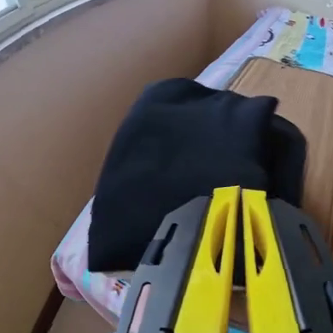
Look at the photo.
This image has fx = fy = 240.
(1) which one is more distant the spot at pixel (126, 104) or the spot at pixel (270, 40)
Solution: For the spot at pixel (126, 104) versus the spot at pixel (270, 40), the deeper object is the spot at pixel (126, 104).
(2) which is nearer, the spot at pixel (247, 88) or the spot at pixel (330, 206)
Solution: Between the spot at pixel (247, 88) and the spot at pixel (330, 206), the one closer to the camera is the spot at pixel (330, 206).
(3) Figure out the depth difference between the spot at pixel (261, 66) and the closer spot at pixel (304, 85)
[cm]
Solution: The additional distance from the camera to the spot at pixel (261, 66), beyond the spot at pixel (304, 85), is 9.0 cm.
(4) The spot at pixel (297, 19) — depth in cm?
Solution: Along the camera's viewing axis, the spot at pixel (297, 19) is 97.1 cm out.
